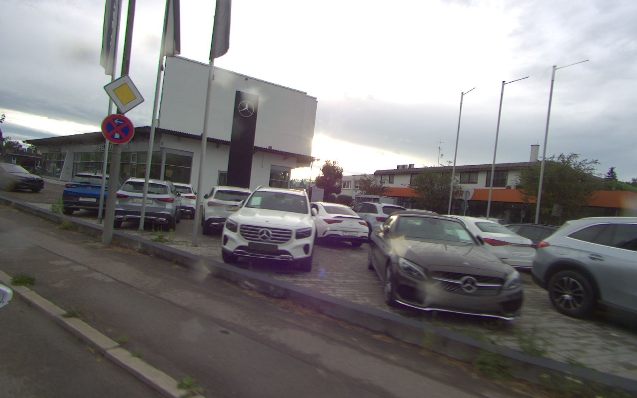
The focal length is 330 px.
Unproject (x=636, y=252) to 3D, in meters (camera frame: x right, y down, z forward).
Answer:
(4.48, 0.61, 4.64)

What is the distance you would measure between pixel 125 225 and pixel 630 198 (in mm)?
32601

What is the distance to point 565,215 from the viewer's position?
24.4 m

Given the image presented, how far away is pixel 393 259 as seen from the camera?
4.83 m

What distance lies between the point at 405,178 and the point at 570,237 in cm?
4330

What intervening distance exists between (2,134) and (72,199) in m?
16.5

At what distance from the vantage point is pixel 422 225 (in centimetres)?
751

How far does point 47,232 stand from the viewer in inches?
293

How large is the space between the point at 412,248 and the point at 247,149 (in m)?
13.6

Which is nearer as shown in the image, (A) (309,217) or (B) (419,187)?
(A) (309,217)

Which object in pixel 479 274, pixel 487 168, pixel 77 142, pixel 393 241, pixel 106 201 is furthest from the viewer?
pixel 77 142

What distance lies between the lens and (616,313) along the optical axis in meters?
4.85

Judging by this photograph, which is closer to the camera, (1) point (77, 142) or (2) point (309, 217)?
(2) point (309, 217)

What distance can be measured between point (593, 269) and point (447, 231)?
7.83 feet

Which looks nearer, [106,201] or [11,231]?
[11,231]

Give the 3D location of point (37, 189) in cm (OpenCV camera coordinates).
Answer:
(-1789, -111, 2075)

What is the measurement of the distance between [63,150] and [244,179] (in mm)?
39131

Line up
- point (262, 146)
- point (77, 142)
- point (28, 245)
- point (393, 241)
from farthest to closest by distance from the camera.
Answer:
point (77, 142) > point (262, 146) > point (28, 245) > point (393, 241)

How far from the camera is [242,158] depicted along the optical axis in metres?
16.9

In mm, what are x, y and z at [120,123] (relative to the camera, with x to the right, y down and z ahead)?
(-4122, -1685, 6767)

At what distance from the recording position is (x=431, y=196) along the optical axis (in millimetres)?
34714

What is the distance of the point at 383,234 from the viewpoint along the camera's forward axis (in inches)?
257

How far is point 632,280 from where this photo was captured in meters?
4.54
